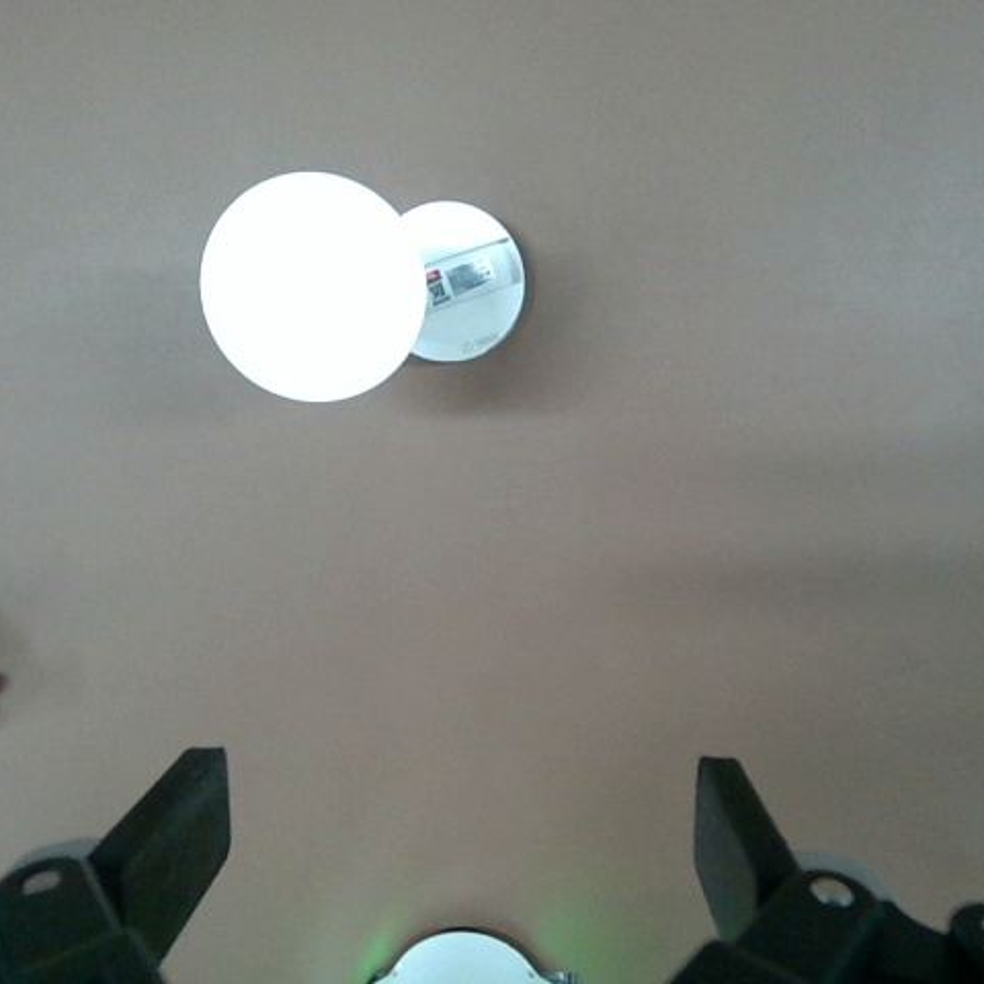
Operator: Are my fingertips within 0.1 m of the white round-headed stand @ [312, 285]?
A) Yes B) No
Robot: B) No
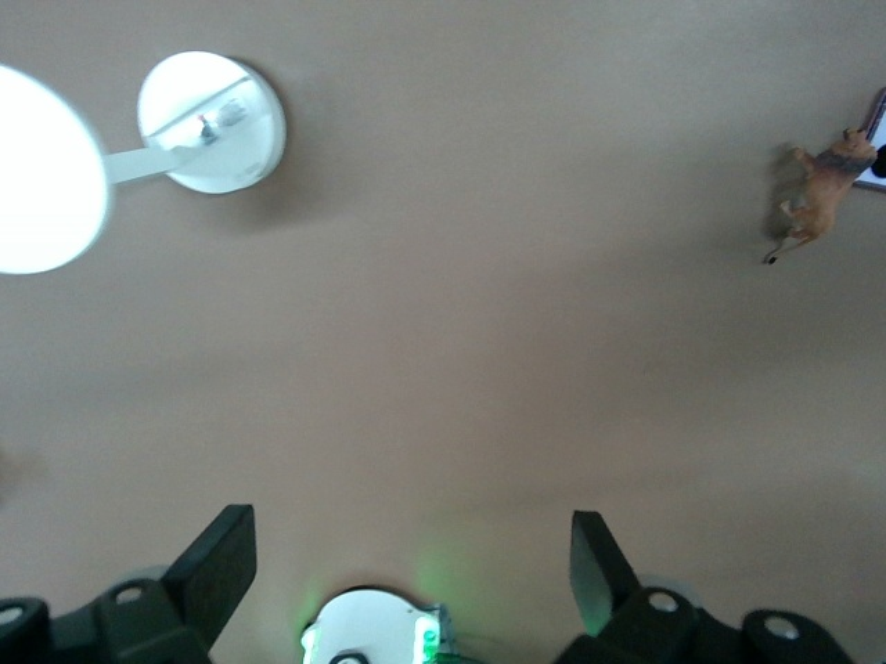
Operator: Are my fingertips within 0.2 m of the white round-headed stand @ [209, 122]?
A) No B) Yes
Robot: A) No
